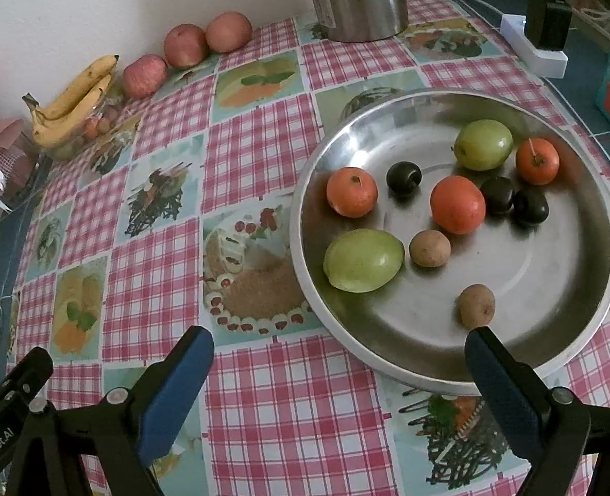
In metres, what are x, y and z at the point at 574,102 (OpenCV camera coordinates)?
(0.290, -0.160, 0.223)

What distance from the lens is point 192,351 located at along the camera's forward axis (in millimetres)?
93

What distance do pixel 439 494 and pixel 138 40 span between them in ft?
2.337

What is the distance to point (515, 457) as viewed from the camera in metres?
0.131

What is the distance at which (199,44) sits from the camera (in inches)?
16.50

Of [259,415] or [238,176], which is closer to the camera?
[259,415]

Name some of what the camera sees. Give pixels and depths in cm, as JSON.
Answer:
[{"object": "round steel tray", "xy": [571, 299], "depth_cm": 15.4}]

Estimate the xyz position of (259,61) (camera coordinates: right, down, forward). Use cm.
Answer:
(-6.9, -26.0, 38.5)

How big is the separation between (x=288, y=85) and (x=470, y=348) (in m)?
0.341

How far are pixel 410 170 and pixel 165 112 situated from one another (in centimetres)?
35.8

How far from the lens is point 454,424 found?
15.6cm

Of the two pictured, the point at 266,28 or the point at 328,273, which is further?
the point at 266,28

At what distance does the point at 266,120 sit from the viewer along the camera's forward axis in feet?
1.053

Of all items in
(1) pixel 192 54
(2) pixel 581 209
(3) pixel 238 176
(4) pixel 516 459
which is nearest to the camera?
(4) pixel 516 459

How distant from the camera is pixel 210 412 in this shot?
20.4 cm

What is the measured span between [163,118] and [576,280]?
0.495 metres

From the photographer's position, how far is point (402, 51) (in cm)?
31.7

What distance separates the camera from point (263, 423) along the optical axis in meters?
0.191
